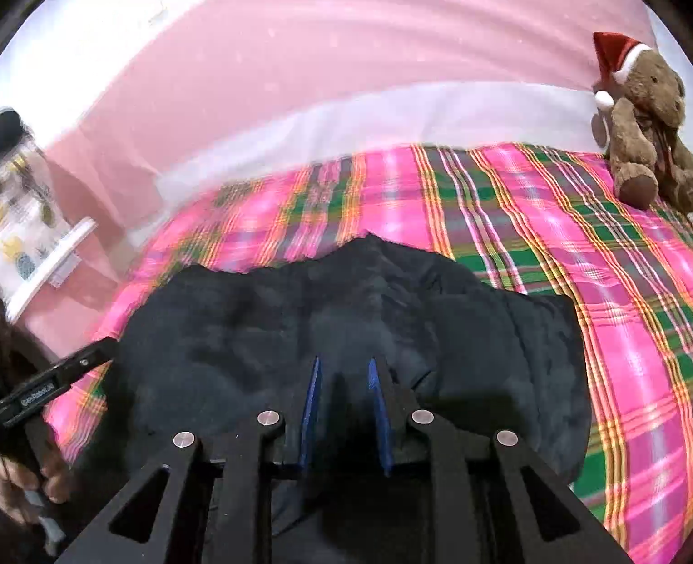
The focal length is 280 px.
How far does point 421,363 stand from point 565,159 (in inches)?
25.70

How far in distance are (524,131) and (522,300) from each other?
596 millimetres

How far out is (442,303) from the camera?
0.632ft

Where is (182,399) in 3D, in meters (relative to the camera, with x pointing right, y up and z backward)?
(-0.117, -0.082, -0.161)

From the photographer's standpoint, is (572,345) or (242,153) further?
(242,153)

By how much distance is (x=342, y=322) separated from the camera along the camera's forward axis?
18.5cm

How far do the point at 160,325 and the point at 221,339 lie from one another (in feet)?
0.252

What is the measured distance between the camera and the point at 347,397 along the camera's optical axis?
5.75 inches

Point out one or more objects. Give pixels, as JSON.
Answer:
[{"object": "red Santa hat", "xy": [611, 50]}]

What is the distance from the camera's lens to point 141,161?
2.381 ft

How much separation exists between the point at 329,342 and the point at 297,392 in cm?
9.0

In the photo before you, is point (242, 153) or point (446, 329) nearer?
point (446, 329)

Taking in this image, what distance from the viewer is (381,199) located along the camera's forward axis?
1.568 feet

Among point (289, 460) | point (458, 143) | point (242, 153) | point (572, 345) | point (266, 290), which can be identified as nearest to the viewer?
point (289, 460)

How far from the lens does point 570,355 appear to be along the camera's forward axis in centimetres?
14.7

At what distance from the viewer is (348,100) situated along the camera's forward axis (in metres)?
0.564

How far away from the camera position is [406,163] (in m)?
0.564

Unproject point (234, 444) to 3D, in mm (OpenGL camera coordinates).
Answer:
(-29, -42, -60)
